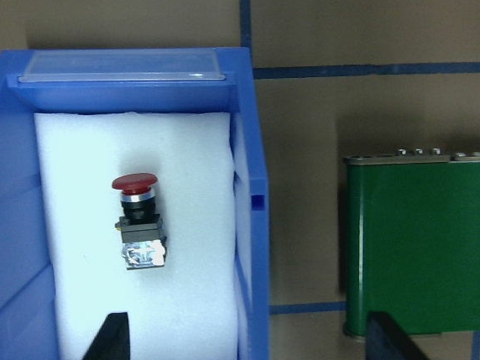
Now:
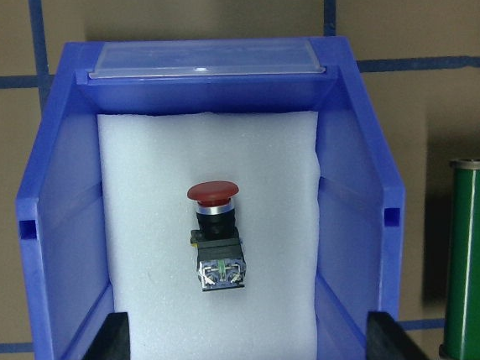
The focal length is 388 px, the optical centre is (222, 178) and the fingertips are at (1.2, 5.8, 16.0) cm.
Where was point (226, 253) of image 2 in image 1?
[146, 236]
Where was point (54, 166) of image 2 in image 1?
out of view
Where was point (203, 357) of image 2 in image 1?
[135, 330]
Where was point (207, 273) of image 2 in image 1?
[131, 253]
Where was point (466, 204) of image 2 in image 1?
[357, 196]
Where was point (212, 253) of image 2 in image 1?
[134, 236]
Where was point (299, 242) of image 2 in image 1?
[217, 227]
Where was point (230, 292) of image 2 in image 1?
[155, 271]
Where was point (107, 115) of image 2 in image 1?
[43, 114]
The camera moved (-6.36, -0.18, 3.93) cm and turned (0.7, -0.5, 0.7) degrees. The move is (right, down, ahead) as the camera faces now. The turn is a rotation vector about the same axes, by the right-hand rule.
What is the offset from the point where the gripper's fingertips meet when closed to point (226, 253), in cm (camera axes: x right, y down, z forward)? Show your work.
Match in image 1: (146, 236)
Lens distortion: small
With the camera's turn undone = (146, 236) rotated by (-0.7, 0.5, -0.7) degrees = (150, 242)
Shift in x = 150 - 226 = -76 px
Pixels from centre = 150 - 222 = -72 px
Depth = (focal length · move right - pixels from centre · move ahead) / shift = (388 · (-6.36) - (-72) · 3.93) / (-76) = (-2467.68 - (-282.96)) / (-76) = -2184.72 / (-76) = 28.7 cm
Right of the camera = (x - centre x) · depth / focal length = (226 - 222) · 28.7 / 388 = 0.3 cm
Down from the camera = (y - centre y) · depth / focal length = (253 - 178) · 28.7 / 388 = 5.5 cm
Offset = (right, down, depth) - fingertips = (0.3, 5.5, 28.7) - (1.2, 5.8, 16.0) = (-0.9, -0.3, 12.7) cm
Between the fingers? no
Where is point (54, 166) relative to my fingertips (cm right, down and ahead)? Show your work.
Match in image 1: out of view, so can't triangulate
Depth ≈ 22.3 cm
Right of the camera = (x - centre x) · depth / focal length = (54 - 222) · 22.3 / 388 = -9.7 cm
Down from the camera = (y - centre y) · depth / focal length = (166 - 178) · 22.3 / 388 = -0.7 cm
Offset = (right, down, depth) - fingertips = (-9.7, -0.7, 22.3) - (1.2, 5.8, 16.0) = (-10.9, -6.5, 6.3) cm
Between the fingers? no
